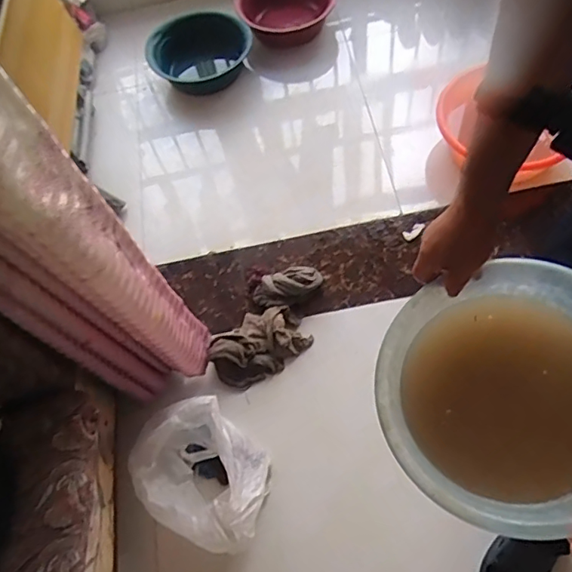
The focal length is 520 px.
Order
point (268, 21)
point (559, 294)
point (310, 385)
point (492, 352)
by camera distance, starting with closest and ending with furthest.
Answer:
point (559, 294) → point (492, 352) → point (310, 385) → point (268, 21)

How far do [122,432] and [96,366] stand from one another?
0.786 ft

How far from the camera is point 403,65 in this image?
2652mm

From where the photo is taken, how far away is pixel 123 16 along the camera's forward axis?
214.1 centimetres

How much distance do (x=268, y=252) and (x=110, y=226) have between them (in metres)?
0.707

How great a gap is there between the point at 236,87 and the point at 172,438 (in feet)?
5.239

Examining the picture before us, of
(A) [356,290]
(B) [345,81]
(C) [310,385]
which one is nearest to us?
(C) [310,385]

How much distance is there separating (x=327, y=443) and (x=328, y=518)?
17.2 cm

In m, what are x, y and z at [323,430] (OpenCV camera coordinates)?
(0.092, 0.355, 1.271)

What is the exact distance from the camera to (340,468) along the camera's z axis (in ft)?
4.132

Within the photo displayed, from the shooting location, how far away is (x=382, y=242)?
150.6 cm

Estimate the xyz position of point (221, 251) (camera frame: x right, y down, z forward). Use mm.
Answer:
(-199, -106, 1592)

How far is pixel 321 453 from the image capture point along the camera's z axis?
1.261 m

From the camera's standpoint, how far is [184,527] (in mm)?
1137

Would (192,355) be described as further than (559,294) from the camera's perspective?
Yes

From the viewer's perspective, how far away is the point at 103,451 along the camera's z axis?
1194 millimetres

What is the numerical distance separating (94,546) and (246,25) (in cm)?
181.4

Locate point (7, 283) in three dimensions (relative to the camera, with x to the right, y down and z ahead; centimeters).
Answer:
(-43.1, -0.4, 80.2)

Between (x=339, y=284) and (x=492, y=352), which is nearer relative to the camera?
(x=492, y=352)

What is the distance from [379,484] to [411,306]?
29.82 inches

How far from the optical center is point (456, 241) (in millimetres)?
588

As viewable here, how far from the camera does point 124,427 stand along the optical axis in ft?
4.132
